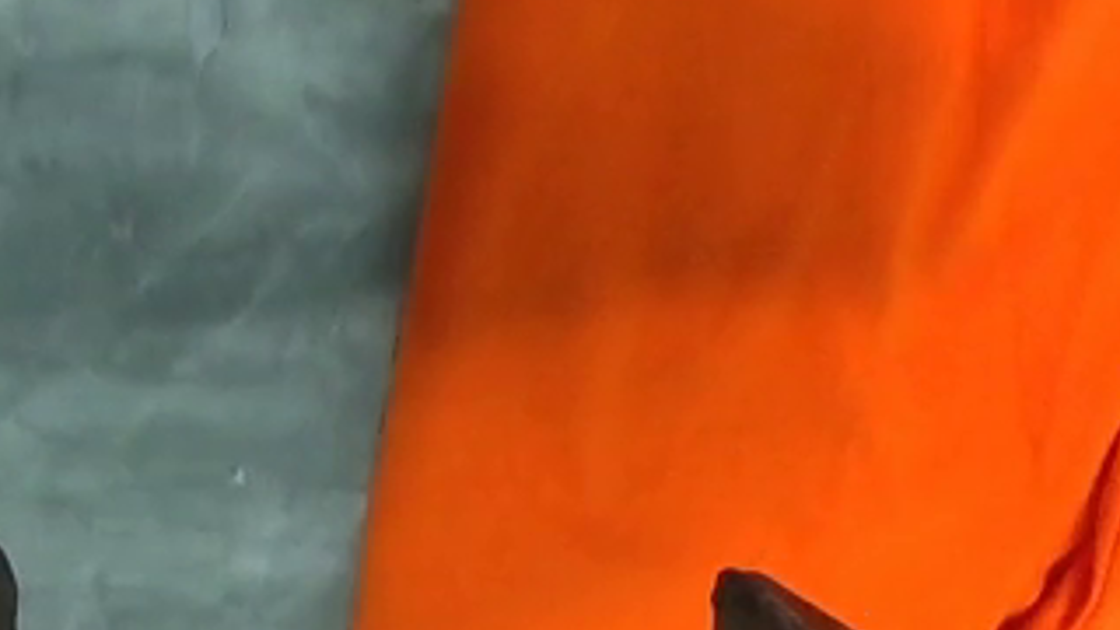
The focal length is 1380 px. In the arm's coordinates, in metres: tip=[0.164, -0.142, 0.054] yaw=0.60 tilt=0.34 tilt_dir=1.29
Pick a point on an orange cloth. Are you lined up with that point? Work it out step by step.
Orange cloth: at (981, 218)
Spot straight below the gripper: (278, 345)
Error right in the image ≈ 0.101 m
Error up in the image ≈ 0.010 m
Image right, in the arm's axes = (cos(yaw), sin(yaw)) = (cos(0.60), sin(0.60)) = (0.825, 0.565)
Image up, in the arm's axes = (-sin(yaw), cos(yaw)) = (-0.565, 0.825)
Move = error right * image right + error up * image up = 0.101 * (0.825, 0.565) + 0.010 * (-0.565, 0.825) = (0.078, 0.065) m
Goal = tip + move = (0.164, -0.142) + (0.078, 0.065) = (0.242, -0.077) m
Distance to move = sqrt(0.078^2 + 0.065^2) = 0.102 m
Lined up (within 0.02 m)? 0.102 >= 0.02, so no
